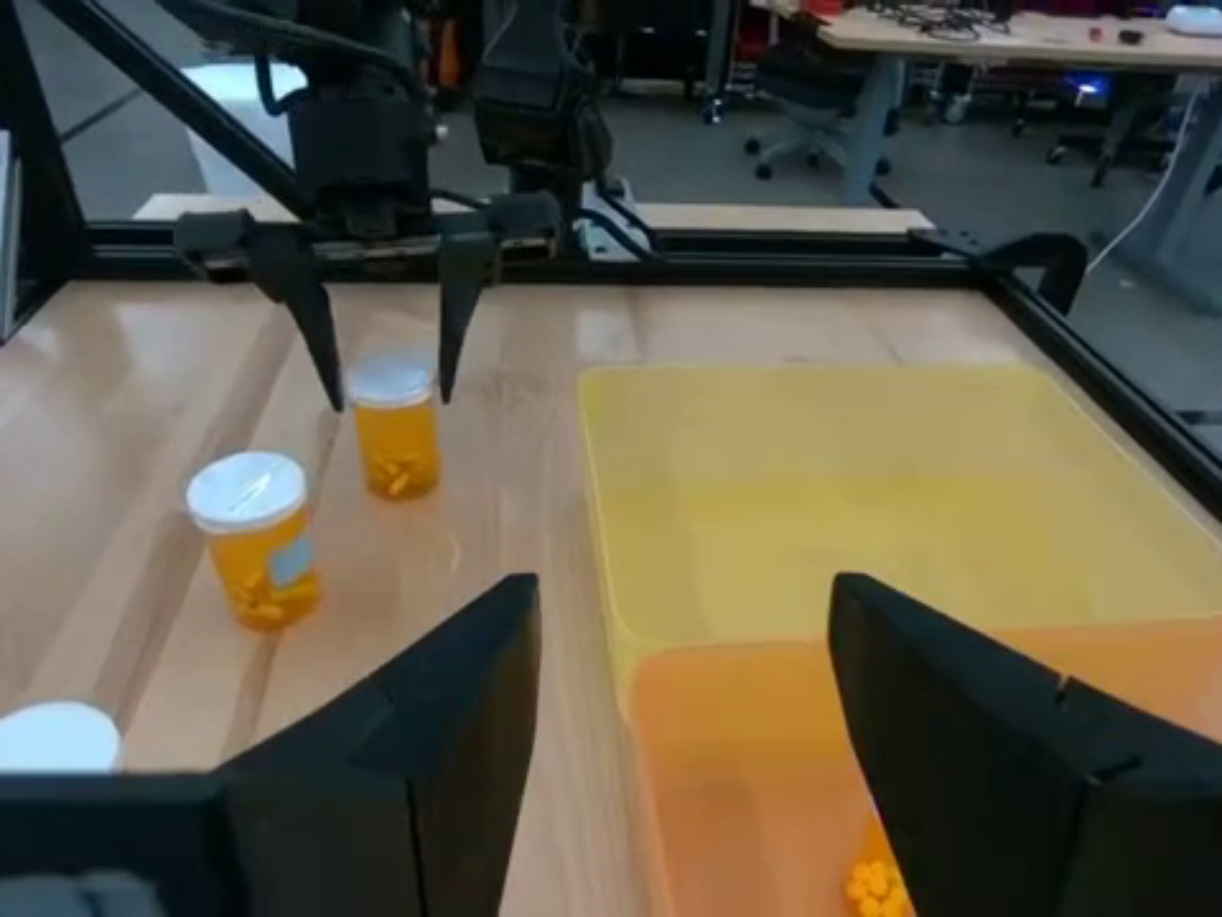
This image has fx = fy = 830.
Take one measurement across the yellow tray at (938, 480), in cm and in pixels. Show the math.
Physical size ≈ 25.4 cm
Opposite edges: (596, 541), (1129, 457)
Apparent size = √((1129 - 596)² + (541 - 457)²) = 540 px
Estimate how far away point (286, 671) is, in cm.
33.9
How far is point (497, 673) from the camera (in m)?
0.08
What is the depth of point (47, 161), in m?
0.56
